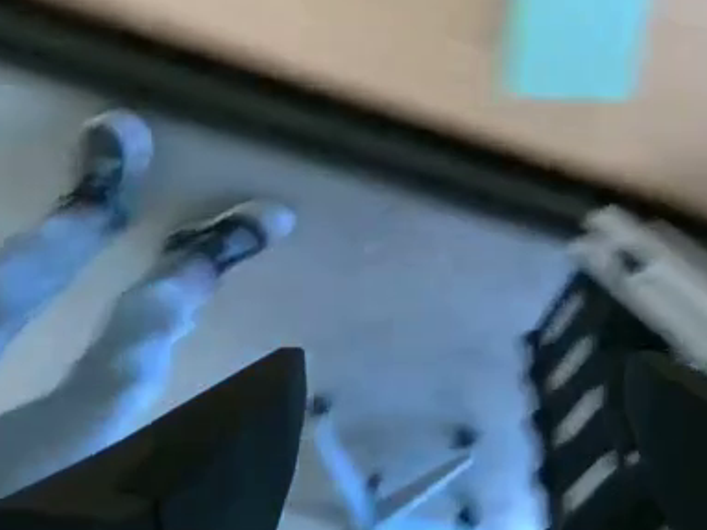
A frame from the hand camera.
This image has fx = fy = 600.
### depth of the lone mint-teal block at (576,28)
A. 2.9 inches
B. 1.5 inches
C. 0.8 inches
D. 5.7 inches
D

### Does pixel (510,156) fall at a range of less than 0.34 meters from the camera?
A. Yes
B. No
A

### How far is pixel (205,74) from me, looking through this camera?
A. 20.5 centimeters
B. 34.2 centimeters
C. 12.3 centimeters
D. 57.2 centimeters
A

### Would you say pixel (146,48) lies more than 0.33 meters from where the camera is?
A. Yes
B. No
B

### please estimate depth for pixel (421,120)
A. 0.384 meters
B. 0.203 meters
B

